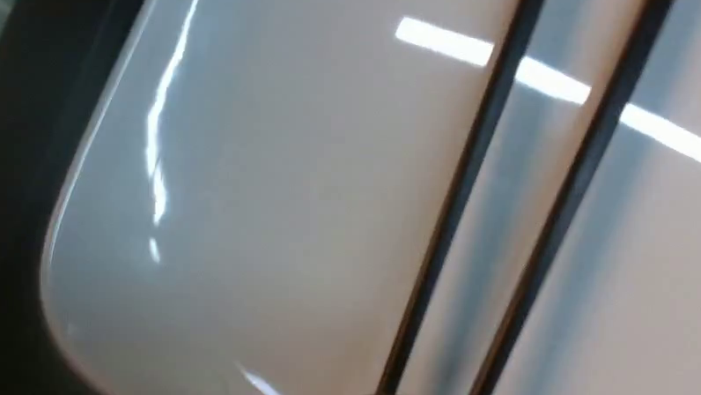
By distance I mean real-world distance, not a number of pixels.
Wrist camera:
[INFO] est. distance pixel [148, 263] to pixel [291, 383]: 55 mm
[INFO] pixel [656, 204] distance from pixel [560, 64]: 49 mm
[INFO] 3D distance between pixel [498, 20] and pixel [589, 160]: 48 mm
